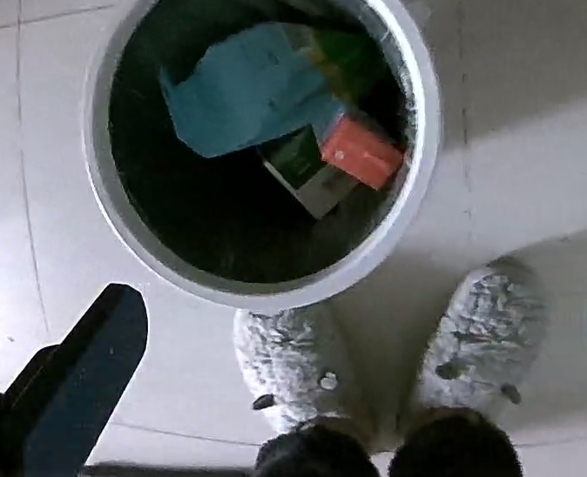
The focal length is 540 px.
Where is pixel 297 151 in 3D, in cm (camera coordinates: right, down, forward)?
(0.3, -7.1, 43.7)

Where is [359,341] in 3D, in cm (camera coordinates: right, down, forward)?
(7.4, 12.2, 61.9)

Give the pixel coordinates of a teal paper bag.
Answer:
(243, 90)

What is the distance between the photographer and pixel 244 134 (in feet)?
1.320

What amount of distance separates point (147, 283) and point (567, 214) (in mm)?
506

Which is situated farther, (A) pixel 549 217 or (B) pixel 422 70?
(A) pixel 549 217

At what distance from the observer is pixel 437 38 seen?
0.520m

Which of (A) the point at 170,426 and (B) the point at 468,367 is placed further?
(A) the point at 170,426

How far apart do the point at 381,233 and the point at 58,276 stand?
534 mm

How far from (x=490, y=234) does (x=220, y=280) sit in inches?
12.99

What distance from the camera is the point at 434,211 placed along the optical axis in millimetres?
565

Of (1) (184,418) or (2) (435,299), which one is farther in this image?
(1) (184,418)

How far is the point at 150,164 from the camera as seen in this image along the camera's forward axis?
397 mm

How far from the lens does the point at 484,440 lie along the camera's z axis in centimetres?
45.8

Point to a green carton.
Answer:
(317, 172)

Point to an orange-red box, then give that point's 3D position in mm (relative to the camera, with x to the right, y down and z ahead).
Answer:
(362, 152), at (47, -58, 357)

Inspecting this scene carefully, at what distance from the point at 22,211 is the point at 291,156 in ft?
1.496

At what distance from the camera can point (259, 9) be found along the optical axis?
40.2 cm

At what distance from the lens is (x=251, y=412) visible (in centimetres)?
67.4

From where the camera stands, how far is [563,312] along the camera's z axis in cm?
56.3
